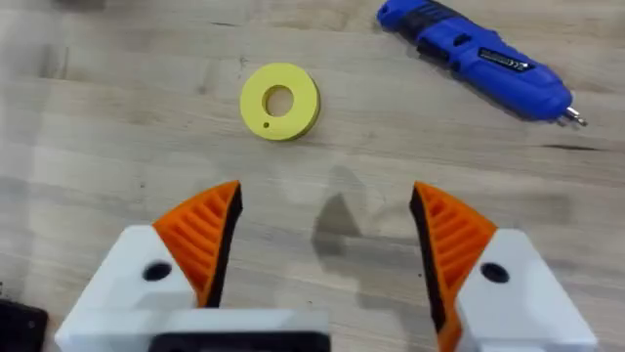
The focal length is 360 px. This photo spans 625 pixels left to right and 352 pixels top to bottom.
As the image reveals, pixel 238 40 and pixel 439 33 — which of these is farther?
pixel 238 40

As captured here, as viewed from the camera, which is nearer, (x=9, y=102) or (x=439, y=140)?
(x=439, y=140)

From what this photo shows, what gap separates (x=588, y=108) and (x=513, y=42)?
100 mm

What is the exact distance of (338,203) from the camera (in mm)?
392

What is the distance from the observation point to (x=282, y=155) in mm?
409

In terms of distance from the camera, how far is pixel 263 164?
1.352 ft

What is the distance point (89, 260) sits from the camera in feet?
1.436

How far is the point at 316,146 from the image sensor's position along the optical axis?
1.324 ft

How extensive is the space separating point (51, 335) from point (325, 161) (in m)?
0.397

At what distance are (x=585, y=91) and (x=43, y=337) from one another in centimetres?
67.3

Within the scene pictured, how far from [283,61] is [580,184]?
0.340 meters

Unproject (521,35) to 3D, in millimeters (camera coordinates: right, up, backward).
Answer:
(218, 143, -378)

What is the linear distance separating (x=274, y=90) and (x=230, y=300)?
0.244 m

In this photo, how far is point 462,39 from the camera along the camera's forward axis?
1.147 ft

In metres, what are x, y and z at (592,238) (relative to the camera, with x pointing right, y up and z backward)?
(0.268, -0.066, -0.347)

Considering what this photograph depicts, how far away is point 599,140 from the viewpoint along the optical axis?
1.165 ft

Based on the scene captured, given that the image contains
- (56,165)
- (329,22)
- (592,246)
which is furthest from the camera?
(56,165)

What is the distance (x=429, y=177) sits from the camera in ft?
1.242

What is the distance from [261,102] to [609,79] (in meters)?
0.361

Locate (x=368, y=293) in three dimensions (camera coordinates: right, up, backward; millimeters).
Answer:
(55, -130, -377)

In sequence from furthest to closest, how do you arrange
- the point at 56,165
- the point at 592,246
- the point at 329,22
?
1. the point at 56,165
2. the point at 329,22
3. the point at 592,246

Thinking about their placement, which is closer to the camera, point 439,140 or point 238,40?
point 439,140

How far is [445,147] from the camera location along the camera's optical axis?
1.244ft
